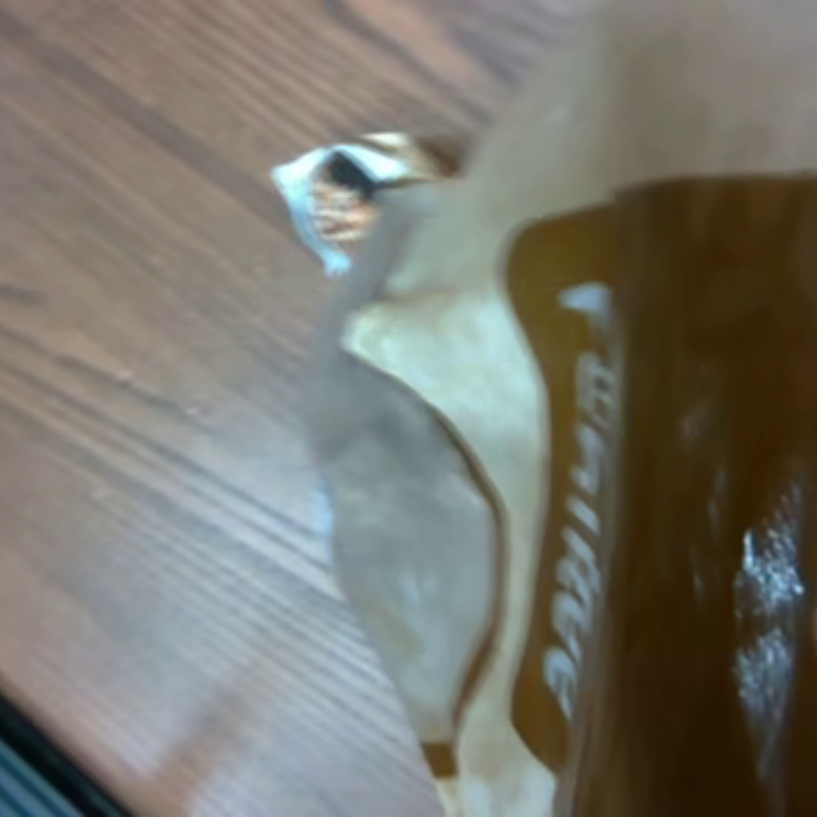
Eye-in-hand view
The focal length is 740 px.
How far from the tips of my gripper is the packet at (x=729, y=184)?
0.188 m
